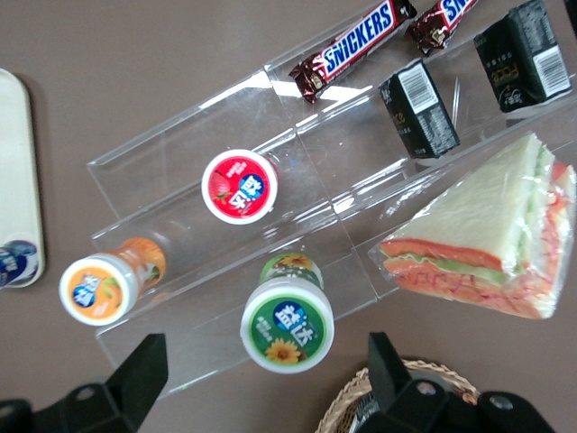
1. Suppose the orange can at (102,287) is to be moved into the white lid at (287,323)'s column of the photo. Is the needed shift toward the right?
yes
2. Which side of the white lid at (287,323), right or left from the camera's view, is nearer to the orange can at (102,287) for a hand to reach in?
left
